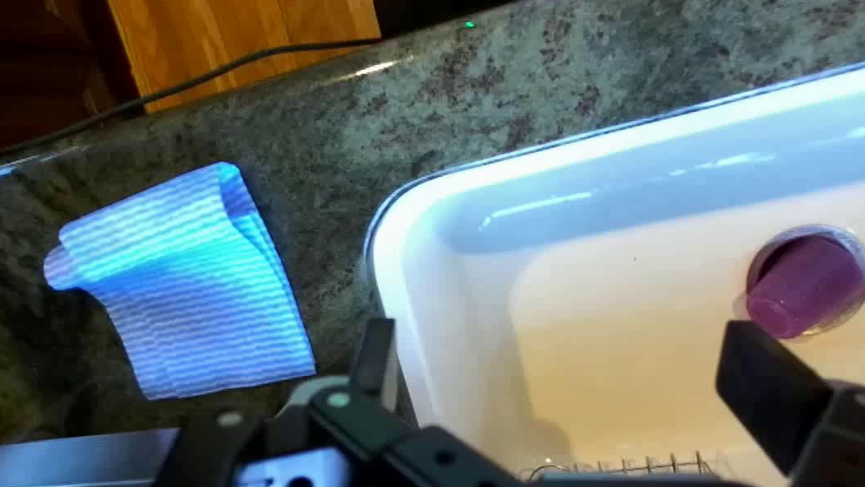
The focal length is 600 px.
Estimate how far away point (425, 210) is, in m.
0.469
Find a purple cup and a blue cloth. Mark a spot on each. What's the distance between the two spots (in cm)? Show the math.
Purple cup: at (808, 286), depth ≈ 57.5 cm
Blue cloth: at (192, 286), depth ≈ 45.7 cm
Difference in the image plane ≈ 53.9 cm
Depth difference = 57.5 - 45.7 = 11.8 cm
Total distance = √(difference in the image plane² + depth difference²) = √(53.9² + 11.8²) = 55.2 cm
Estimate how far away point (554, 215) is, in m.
0.618
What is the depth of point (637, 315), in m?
0.634
